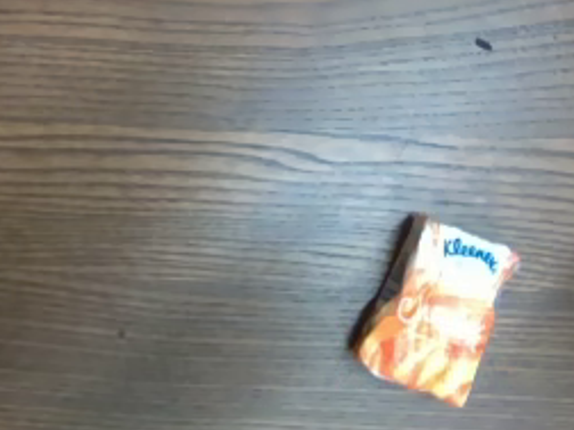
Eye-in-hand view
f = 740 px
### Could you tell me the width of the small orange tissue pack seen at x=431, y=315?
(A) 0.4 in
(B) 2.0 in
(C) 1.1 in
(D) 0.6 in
B

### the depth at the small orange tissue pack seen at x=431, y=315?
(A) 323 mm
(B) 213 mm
A

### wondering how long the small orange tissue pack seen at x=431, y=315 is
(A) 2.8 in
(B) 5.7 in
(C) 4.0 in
A

